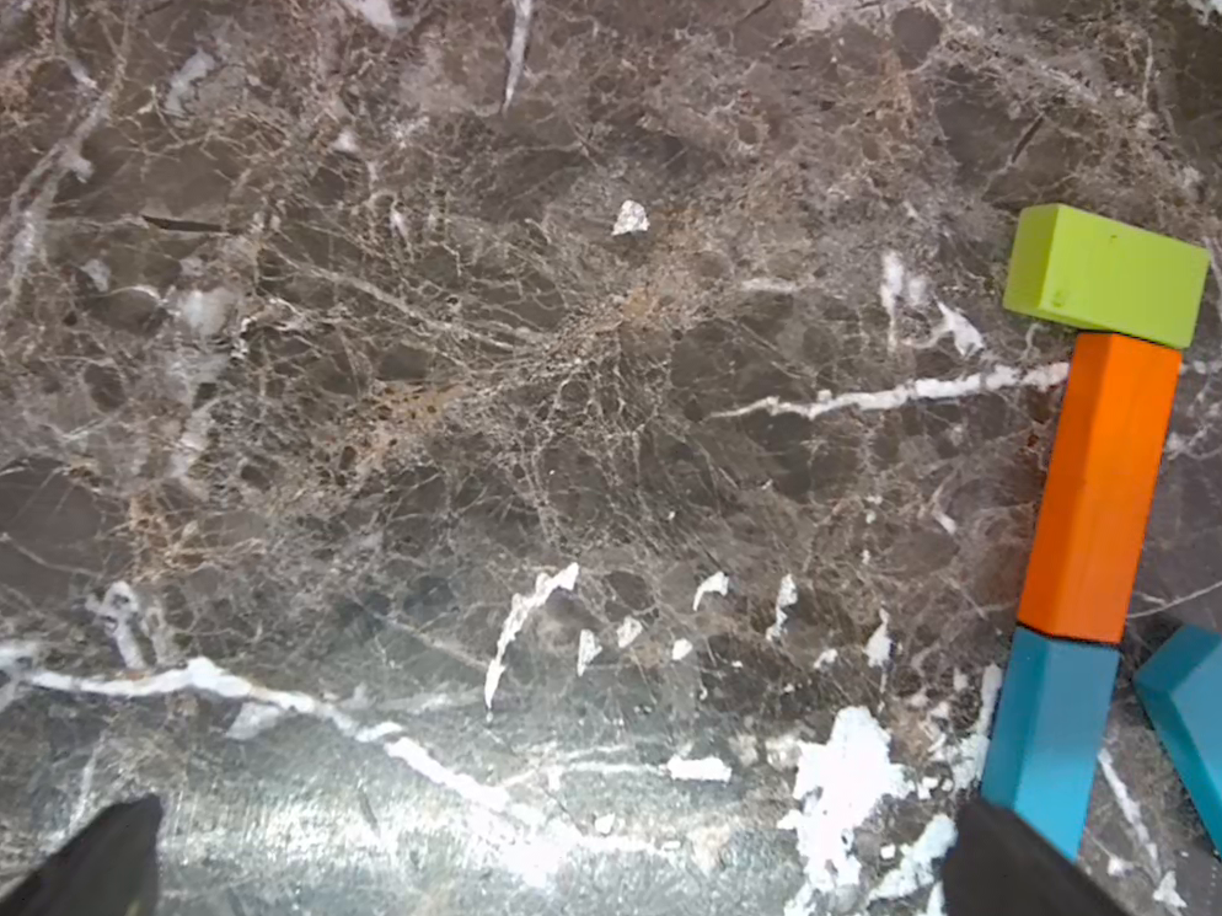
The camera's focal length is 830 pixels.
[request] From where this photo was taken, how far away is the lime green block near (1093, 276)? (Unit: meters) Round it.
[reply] 0.25m from the camera.
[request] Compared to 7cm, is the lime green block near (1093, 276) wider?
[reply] No.
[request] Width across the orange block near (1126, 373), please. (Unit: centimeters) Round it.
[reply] My estimate is 3cm.
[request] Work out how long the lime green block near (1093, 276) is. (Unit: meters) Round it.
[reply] Around 0.06m, longest side.
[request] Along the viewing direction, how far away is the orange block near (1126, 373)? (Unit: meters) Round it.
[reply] It's about 0.26m away.
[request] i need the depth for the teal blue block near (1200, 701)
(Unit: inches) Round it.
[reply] I'd say 11in.
